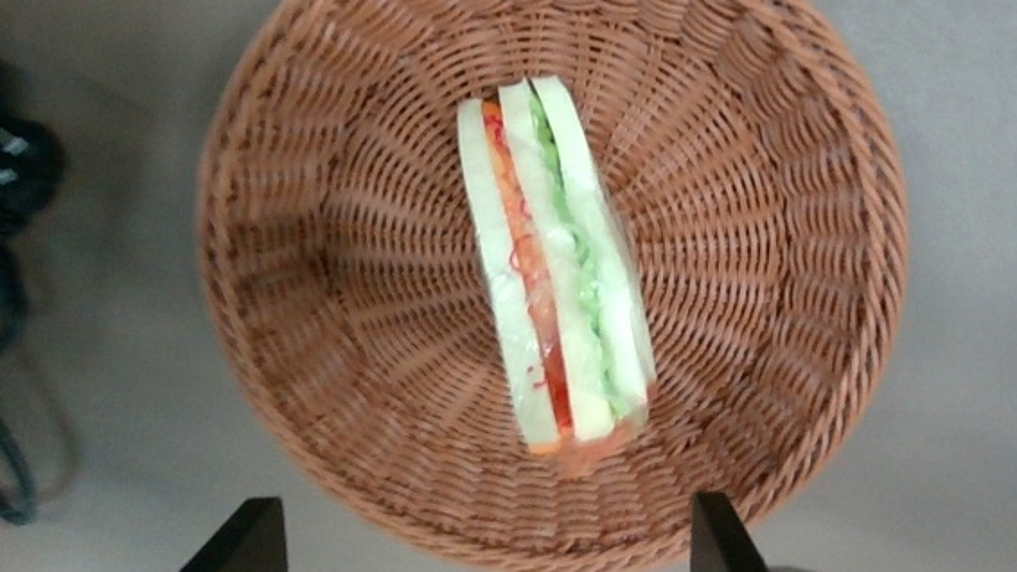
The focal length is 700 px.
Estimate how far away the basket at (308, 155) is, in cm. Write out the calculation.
Actual span ~ 28.7 cm
Opposite edges: (236, 372), (871, 92)
Apparent span = sqrt((871 - 236)**2 + (372 - 92)**2) = 694 px
Distance from the camera = focal length * actual span / apparent span = 700 * 28.7 / 694 = 28.9 cm
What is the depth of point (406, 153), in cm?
31.3
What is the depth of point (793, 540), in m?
0.38
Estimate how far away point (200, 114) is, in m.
0.33
